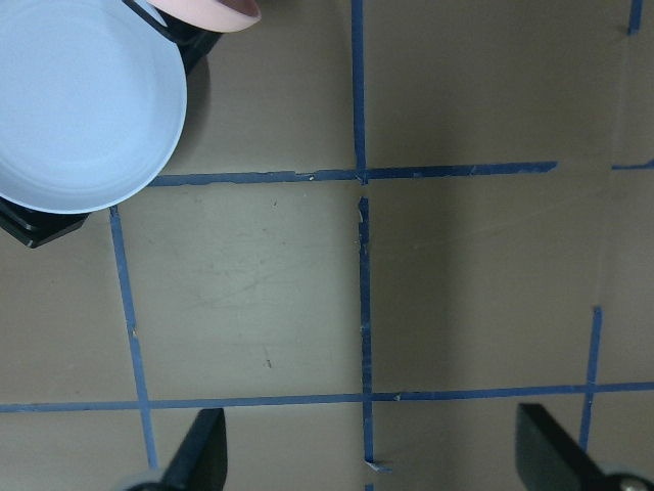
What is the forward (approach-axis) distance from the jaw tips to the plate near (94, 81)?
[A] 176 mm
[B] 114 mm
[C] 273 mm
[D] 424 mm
C
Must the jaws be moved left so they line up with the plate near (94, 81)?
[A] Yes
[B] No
A
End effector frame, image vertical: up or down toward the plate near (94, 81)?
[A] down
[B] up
B
